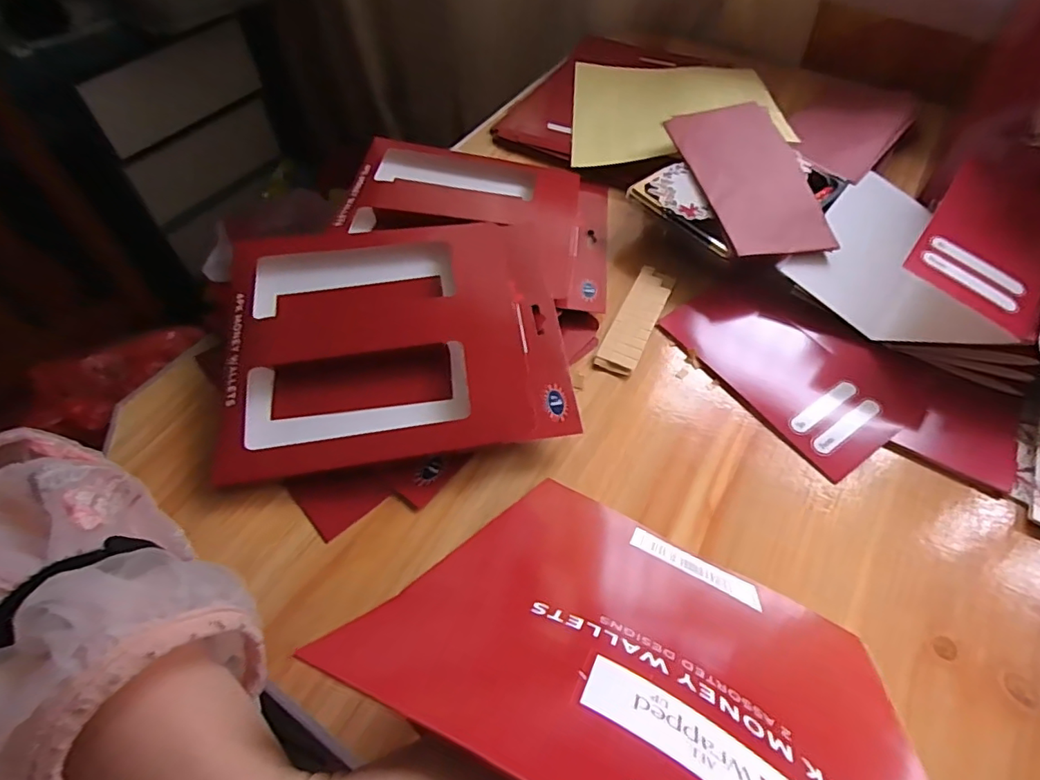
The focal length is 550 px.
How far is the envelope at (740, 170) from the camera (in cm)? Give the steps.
Opposite edges: (664, 123), (838, 247)
True size ~ 18.5 cm
Size in pixels = sqrt((838 - 664)**2 + (247 - 123)**2) = 214 px
Depth = focal length * true size / size in pixels = 550 * 18.5 / 214 = 47.5 cm
